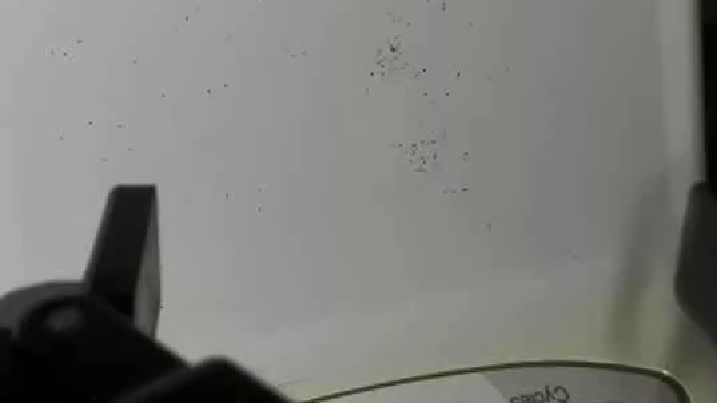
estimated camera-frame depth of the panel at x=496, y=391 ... 56.1 cm
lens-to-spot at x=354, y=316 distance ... 57.2 cm
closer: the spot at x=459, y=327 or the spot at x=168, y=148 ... the spot at x=168, y=148
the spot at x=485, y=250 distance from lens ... 57.2 cm
